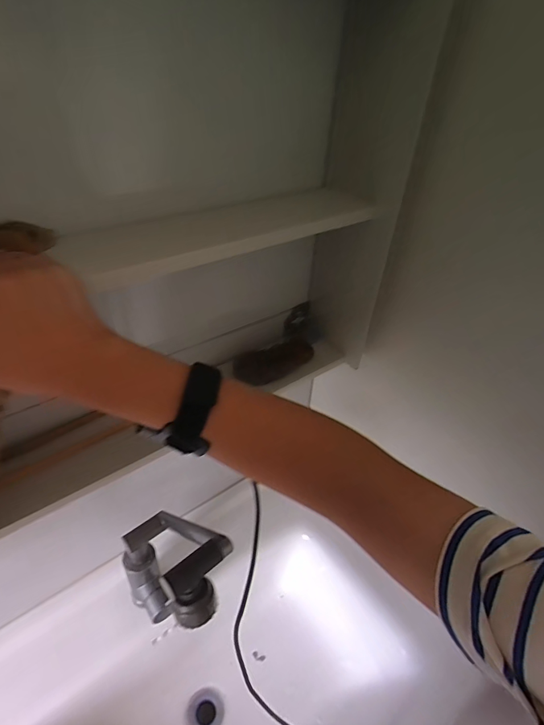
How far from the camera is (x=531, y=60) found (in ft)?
1.00

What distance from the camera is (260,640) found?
2.336ft

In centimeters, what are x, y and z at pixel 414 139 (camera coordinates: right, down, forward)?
(14.8, -23.1, 40.6)

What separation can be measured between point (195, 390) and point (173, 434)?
3.6cm

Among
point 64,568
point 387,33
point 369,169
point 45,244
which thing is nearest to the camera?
point 45,244

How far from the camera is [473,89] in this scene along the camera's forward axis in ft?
1.23

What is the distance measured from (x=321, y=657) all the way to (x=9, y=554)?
549mm

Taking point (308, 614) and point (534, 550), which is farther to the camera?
point (308, 614)

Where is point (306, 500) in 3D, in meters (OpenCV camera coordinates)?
(0.027, 0.107, 0.303)

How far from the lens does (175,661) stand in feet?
2.21

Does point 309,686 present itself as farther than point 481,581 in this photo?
Yes

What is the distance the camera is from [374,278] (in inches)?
20.61

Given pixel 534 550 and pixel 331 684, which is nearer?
pixel 534 550

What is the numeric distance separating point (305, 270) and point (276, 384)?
19.0 centimetres

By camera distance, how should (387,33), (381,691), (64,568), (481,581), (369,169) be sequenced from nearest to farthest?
(481,581)
(387,33)
(369,169)
(381,691)
(64,568)

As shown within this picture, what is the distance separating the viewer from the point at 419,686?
58.3 cm

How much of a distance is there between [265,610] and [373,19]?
888 millimetres

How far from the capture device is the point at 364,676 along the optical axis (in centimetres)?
63.2

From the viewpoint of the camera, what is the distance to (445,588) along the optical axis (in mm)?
242

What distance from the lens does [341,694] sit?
0.63m

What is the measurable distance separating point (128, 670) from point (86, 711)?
71 millimetres

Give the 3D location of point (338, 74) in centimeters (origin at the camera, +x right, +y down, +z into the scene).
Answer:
(7.5, -32.7, 44.6)

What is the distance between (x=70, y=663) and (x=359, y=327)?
69.7 centimetres
